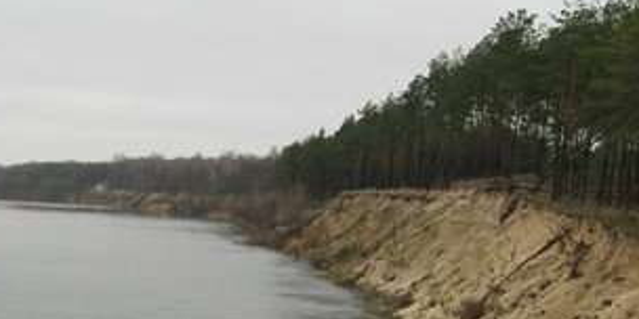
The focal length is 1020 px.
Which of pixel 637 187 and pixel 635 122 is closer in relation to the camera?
pixel 635 122

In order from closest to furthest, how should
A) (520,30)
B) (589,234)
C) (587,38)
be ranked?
(589,234), (587,38), (520,30)

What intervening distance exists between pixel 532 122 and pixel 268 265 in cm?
2156

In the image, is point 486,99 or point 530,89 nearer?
point 530,89

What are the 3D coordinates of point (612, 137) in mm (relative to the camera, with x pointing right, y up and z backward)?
(13894, 1013, -49950)

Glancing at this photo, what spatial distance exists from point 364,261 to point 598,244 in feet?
117

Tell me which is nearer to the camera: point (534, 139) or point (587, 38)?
point (587, 38)

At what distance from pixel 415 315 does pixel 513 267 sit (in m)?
4.71

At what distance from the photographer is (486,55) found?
236 ft

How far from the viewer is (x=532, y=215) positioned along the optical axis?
48.9m

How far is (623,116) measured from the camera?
1758 inches

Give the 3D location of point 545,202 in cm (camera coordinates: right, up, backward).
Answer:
(1117, -217, -5168)

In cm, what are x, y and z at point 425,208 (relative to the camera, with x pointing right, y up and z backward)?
(740, -349, -7217)

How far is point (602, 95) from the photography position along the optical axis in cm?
4990

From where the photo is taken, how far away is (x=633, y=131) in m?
46.0

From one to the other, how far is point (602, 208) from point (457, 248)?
1060 centimetres

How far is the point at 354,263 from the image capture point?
72.7 meters

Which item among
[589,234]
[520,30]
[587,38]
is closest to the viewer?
[589,234]

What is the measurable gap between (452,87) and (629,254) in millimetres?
47831

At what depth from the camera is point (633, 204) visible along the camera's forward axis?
167 feet

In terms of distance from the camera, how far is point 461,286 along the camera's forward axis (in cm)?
4633

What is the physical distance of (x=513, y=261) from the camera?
43632 mm

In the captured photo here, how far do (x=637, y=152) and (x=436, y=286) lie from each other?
12.9 metres
